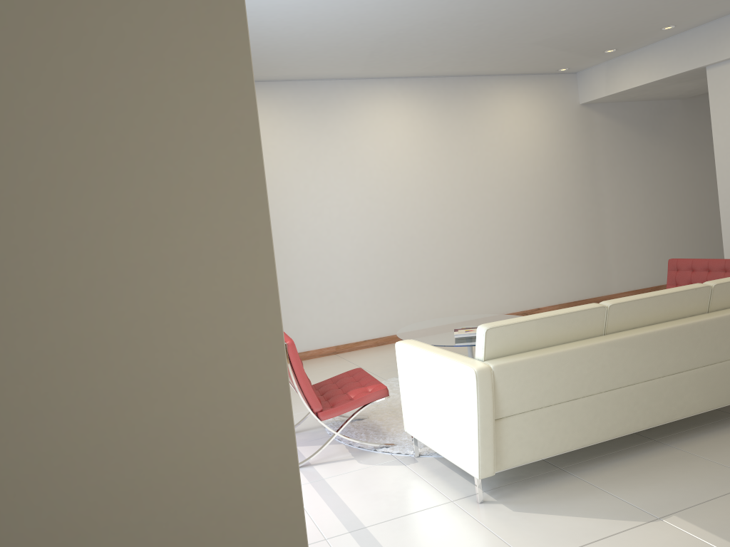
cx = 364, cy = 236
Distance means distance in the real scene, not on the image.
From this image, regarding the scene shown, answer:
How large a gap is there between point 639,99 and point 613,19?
3.02 meters

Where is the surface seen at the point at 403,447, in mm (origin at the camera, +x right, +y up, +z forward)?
(250, -1387, 4138)

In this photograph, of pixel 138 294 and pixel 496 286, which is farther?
pixel 496 286

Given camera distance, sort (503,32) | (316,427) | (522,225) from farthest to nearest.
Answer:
1. (522,225)
2. (503,32)
3. (316,427)

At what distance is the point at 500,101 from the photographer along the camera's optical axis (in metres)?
8.19

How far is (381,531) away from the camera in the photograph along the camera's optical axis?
3080 mm

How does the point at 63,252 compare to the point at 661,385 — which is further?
the point at 661,385

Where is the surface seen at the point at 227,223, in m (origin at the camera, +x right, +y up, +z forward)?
(-0.25, 0.02, 1.15)

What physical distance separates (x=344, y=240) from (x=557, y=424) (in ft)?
14.3

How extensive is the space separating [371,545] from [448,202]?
5.38 metres

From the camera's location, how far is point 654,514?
9.69ft

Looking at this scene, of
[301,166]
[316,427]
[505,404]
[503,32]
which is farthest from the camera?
[301,166]

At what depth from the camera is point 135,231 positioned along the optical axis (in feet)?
3.58

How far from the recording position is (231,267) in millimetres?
1149

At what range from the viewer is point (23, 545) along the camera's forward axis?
1023mm

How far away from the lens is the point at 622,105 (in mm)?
8922

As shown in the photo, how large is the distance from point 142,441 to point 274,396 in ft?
0.78

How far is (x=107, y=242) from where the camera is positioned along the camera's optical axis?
1.07 m

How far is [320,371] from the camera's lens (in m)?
6.56

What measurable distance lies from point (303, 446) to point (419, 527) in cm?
148

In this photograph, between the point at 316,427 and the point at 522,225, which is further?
the point at 522,225

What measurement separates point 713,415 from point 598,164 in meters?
5.21

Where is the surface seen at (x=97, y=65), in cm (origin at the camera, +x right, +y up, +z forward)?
(-45, 29, 107)
